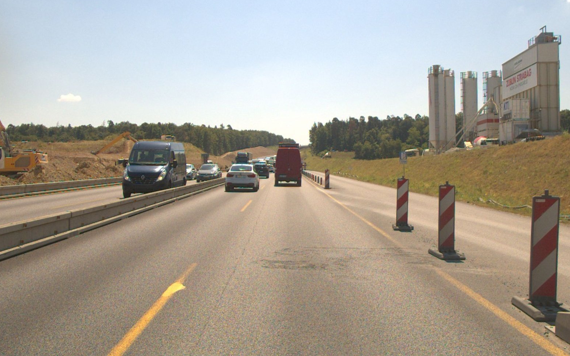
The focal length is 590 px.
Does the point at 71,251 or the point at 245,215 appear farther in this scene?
the point at 245,215

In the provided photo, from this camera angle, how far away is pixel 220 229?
14128mm

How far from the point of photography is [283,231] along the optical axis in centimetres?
1373

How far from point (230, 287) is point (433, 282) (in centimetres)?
271

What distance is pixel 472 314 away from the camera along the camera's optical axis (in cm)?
616

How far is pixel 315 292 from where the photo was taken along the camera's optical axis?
7102 mm

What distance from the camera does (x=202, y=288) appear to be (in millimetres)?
7330

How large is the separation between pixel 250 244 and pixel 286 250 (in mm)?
1034

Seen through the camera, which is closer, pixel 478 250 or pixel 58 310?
pixel 58 310

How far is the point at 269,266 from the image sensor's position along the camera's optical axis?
898 cm

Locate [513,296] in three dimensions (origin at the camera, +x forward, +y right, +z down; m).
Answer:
(6.88, 2.67, 1.32)

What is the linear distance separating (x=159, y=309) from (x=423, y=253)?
5.54 meters

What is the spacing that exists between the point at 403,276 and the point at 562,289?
6.68 feet

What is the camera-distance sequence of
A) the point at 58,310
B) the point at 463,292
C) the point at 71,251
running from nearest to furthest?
the point at 58,310, the point at 463,292, the point at 71,251

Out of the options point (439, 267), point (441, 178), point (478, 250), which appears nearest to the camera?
point (439, 267)

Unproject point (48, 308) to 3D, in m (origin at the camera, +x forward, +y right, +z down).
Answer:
(6.29, -2.48, 1.31)

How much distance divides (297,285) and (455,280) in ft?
7.24

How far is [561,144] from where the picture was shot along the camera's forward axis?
32.8 metres

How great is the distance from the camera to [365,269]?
28.8 ft

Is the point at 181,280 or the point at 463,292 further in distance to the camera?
the point at 181,280

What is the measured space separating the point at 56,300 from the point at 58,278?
1499 mm

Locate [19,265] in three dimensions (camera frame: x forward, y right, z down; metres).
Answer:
(8.90, -3.95, 1.24)

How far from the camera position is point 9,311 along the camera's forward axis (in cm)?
610
